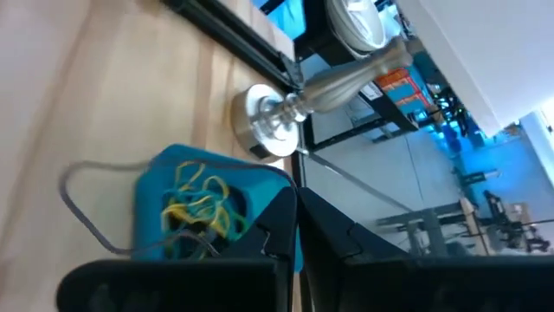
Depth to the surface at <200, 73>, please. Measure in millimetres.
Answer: 407 mm
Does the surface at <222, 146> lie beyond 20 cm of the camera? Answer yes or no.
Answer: yes
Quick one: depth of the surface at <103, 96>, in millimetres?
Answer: 287 mm
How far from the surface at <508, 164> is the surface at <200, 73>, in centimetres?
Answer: 549.0 cm
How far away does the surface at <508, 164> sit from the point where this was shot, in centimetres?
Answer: 438.4 cm
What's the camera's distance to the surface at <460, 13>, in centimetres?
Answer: 20.4 cm
